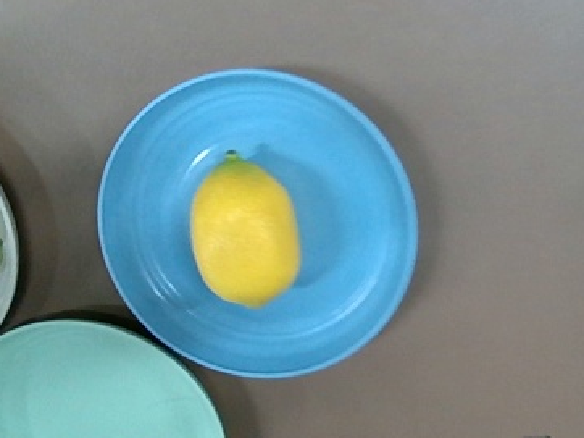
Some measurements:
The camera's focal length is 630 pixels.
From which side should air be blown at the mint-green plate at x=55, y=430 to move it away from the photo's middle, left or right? right
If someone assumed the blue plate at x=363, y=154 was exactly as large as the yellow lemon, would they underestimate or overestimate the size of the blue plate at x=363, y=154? underestimate
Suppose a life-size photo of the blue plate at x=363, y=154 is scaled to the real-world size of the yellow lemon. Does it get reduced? yes
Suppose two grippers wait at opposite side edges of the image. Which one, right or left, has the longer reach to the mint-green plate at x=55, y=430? right
